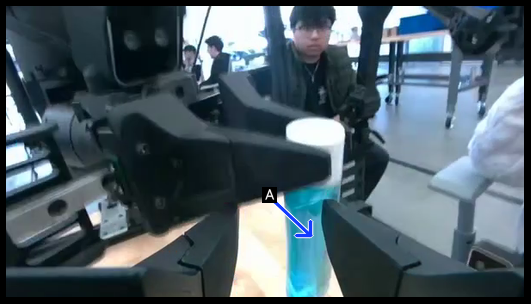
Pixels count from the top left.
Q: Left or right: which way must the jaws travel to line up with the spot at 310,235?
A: right
